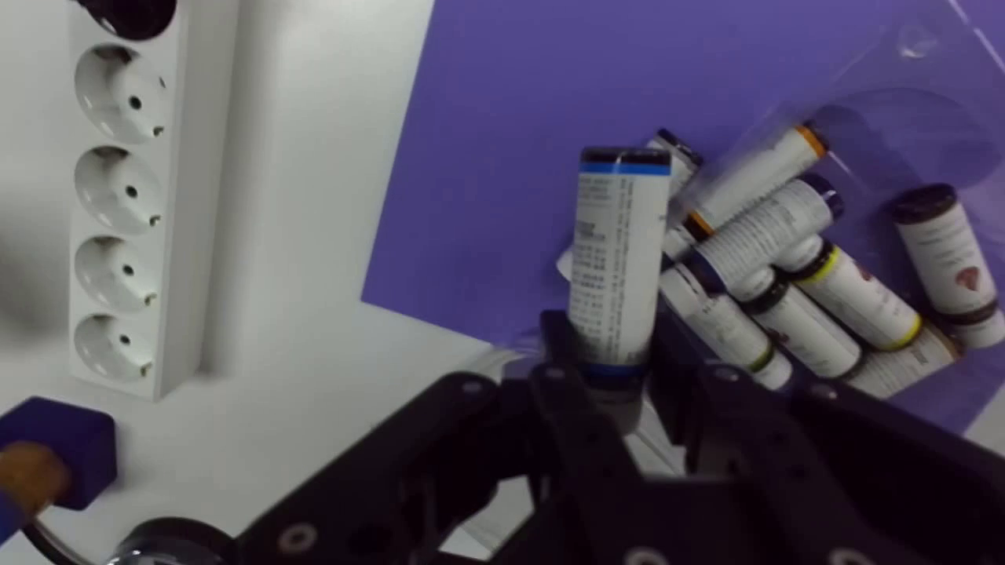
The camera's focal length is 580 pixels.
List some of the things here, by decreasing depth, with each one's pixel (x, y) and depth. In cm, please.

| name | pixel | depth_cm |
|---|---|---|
| dark blue cube | [84, 439] | 33.0 |
| purple sheet | [477, 215] | 28.2 |
| white power strip | [150, 129] | 25.2 |
| clear plastic container | [981, 101] | 19.5 |

